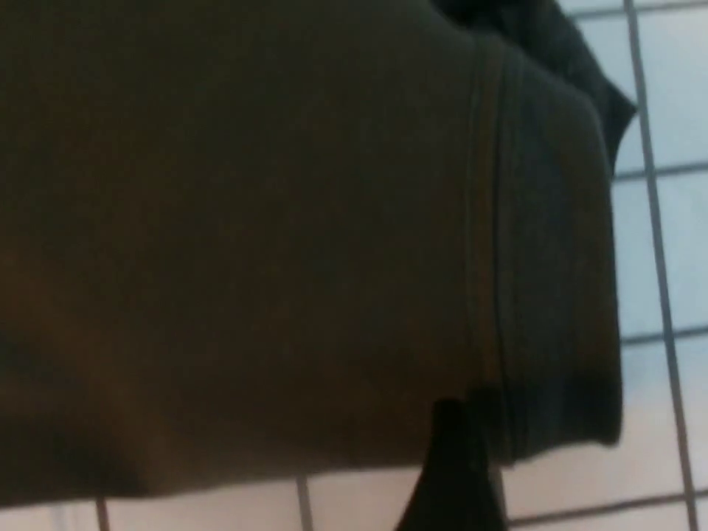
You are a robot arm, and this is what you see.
Estimate the distance from the camera to the spot at pixel 310,169. Give it in cm.
13.1 cm
As seen in the photo, which lies farther from the camera: the spot at pixel 250,178 or the spot at pixel 285,505?
the spot at pixel 285,505
What is the distance between the spot at pixel 691,442 and the spot at pixel 402,153, measured point to point? Give it in cm.
10.1 cm
